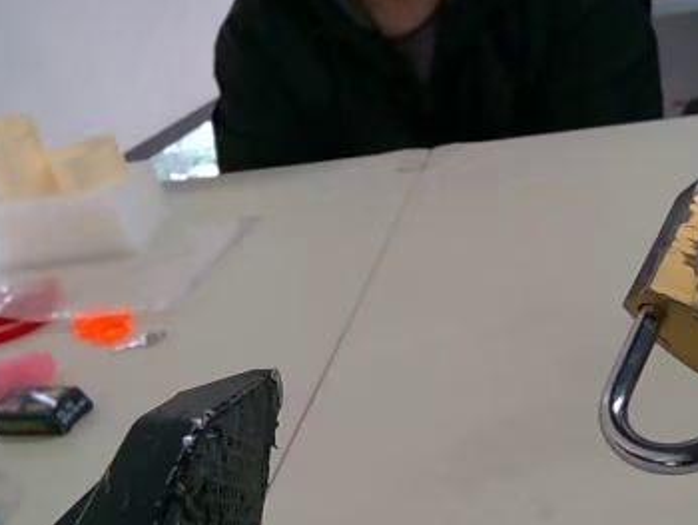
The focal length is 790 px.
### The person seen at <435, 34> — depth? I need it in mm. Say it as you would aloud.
Eight hundred twenty-two millimetres

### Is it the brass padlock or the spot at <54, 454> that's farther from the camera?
The spot at <54, 454>

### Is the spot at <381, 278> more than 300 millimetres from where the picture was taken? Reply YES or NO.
YES

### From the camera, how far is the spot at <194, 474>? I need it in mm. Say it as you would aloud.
Seventy-three millimetres

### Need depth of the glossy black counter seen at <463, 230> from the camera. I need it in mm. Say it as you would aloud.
No glossy black counter in view

